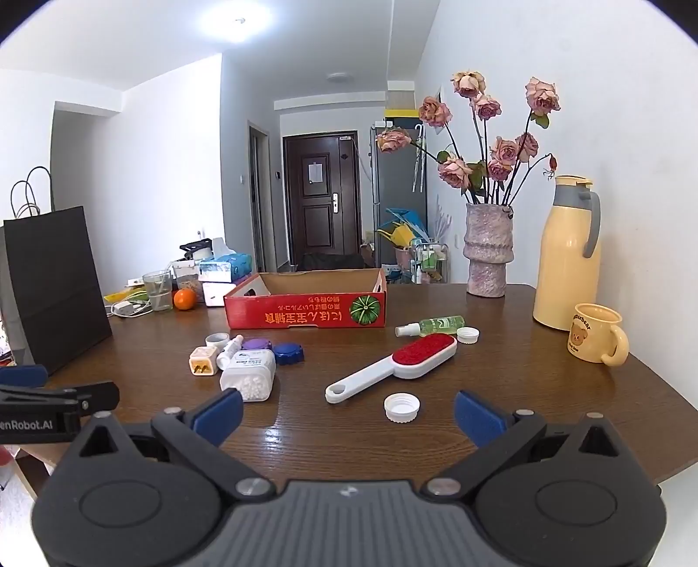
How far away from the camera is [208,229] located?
2836 millimetres

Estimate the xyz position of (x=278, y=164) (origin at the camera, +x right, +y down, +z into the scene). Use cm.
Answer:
(-107.7, -223.3, 440.0)

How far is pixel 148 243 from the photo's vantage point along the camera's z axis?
2.89 m

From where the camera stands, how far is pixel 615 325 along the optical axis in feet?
1.27

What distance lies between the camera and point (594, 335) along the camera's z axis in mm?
411

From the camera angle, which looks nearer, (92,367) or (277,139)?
(92,367)

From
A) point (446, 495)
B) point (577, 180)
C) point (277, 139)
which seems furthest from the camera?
point (277, 139)

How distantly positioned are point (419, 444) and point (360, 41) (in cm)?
345.9

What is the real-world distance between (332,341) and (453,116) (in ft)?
6.24

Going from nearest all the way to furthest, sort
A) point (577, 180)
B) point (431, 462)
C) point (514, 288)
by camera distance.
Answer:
point (431, 462), point (577, 180), point (514, 288)

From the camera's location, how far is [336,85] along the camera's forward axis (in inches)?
140.73

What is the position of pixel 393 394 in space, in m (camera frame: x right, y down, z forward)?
(0.050, 0.095, 0.375)

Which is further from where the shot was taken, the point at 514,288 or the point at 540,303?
the point at 514,288

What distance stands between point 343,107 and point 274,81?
1.26 metres

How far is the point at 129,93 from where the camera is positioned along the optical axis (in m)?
2.33

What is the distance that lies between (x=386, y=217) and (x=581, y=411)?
3052mm

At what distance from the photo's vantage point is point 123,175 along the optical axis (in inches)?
104.25

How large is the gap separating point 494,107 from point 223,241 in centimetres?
74.2

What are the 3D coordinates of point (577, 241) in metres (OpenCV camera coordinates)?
(0.425, -0.136, 0.490)

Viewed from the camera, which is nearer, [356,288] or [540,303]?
[540,303]

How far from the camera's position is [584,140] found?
0.56 meters

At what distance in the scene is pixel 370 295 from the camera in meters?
0.60

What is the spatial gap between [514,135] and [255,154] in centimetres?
361.5
